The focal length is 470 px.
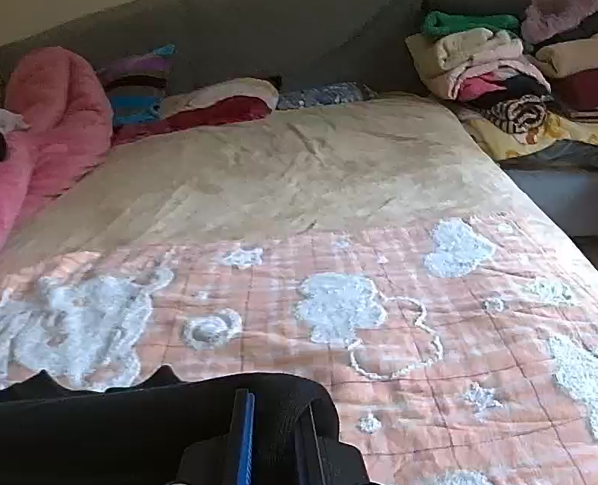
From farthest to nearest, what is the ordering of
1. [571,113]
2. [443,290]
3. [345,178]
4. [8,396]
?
[571,113], [345,178], [443,290], [8,396]

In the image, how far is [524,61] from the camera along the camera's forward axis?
1.33m

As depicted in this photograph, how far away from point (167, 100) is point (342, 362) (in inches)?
66.76

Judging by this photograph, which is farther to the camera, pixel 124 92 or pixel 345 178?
pixel 124 92

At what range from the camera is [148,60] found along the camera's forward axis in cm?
174.8

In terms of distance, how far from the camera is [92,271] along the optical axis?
64.0 cm

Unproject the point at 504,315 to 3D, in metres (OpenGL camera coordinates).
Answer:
(0.201, -0.067, -0.419)

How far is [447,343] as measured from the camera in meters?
0.40

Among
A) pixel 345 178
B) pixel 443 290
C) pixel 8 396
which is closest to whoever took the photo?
pixel 8 396

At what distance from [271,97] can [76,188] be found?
2.903 ft

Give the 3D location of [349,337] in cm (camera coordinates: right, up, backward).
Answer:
(4.8, -8.8, -42.7)

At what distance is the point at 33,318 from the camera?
526 mm

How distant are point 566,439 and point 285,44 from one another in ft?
6.11

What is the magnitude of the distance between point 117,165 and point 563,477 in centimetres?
137.3

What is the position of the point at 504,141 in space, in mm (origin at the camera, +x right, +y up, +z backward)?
(648, 329, -1351)

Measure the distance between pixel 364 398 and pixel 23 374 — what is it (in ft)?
1.16

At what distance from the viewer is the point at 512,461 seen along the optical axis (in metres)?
0.27

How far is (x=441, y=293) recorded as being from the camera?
1.568ft

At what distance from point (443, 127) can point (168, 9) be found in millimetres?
1386

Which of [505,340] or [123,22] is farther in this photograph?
[123,22]

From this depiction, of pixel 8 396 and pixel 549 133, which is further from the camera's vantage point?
pixel 549 133

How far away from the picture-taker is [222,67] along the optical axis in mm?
1864

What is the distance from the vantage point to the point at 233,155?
3.942 ft
